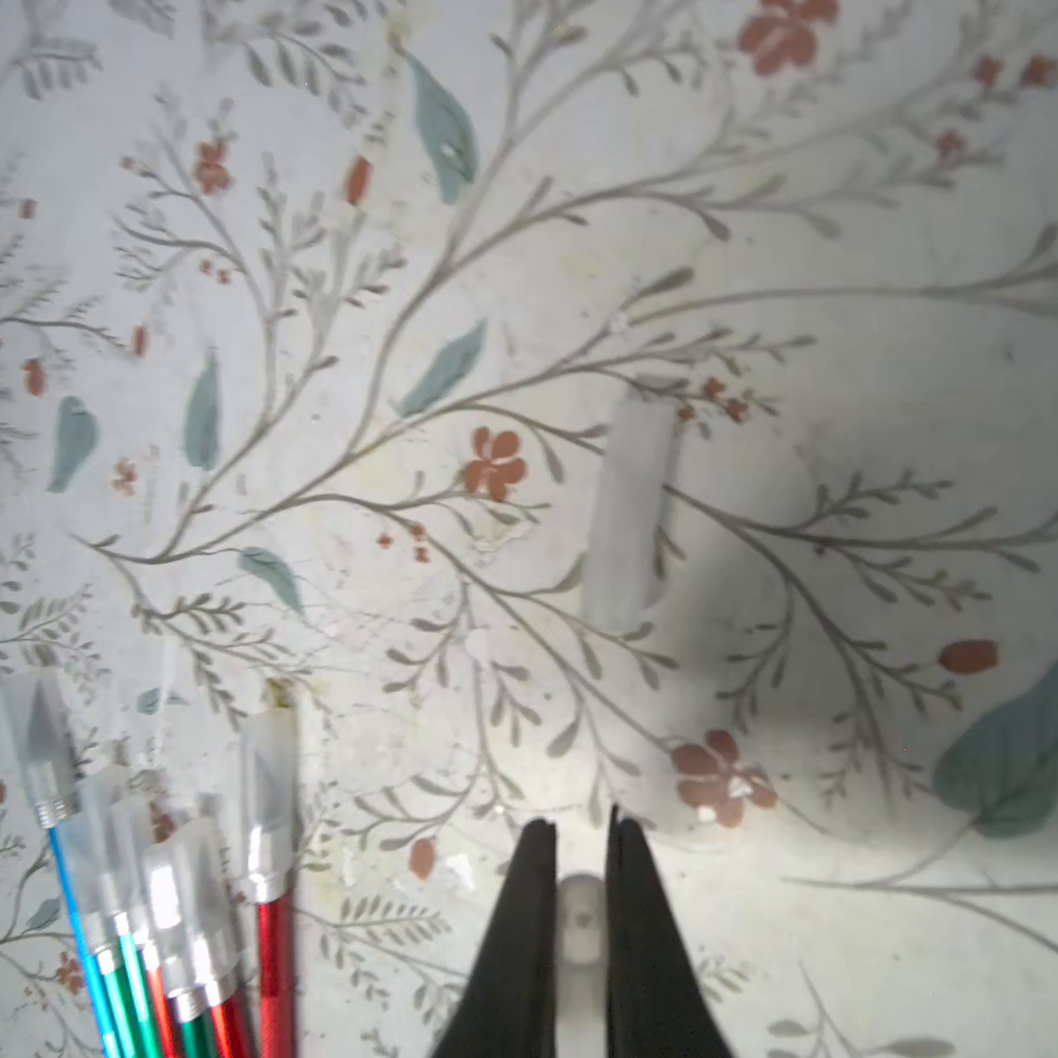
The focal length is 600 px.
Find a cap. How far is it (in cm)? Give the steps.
Position in the image: (269, 733)
Edge pixels: (268, 710), (268, 901)
Apparent size = 901 - 710 = 191 px
Actual size ≈ 4.9 cm
Distance from the camera = focal length × actual size / apparent size = 600 × 4.9 / 191 = 15.4 cm
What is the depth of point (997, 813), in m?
0.101
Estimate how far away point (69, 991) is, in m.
0.219
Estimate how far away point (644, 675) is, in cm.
12.2
